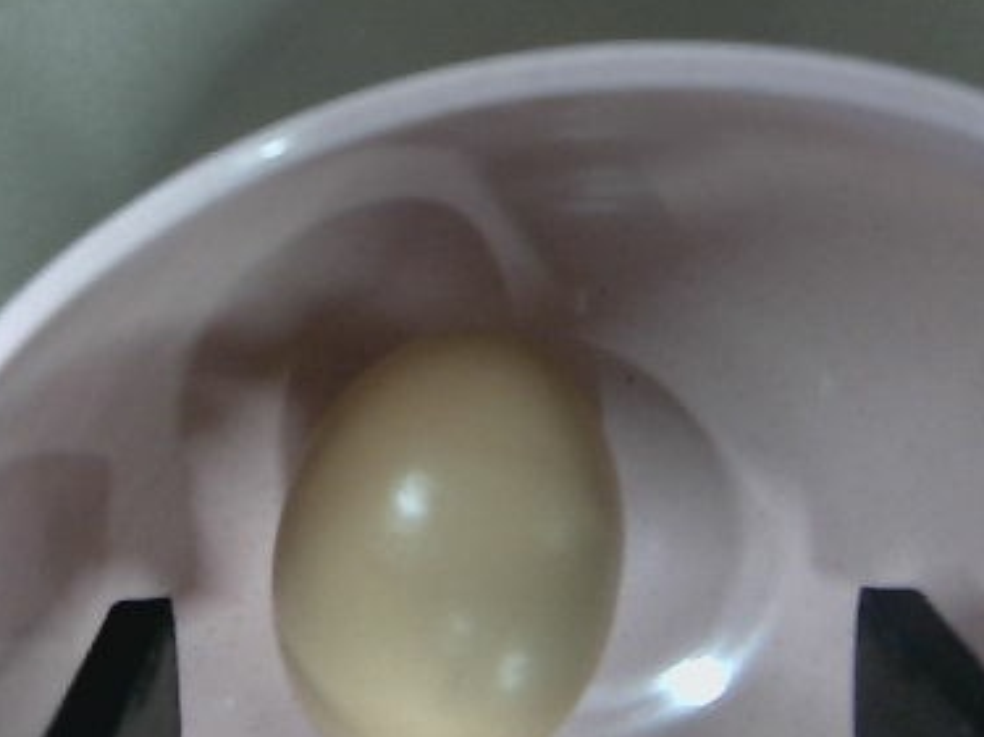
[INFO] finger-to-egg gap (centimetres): 3.1
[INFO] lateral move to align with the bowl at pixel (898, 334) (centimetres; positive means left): -5.0
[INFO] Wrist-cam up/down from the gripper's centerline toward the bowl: up
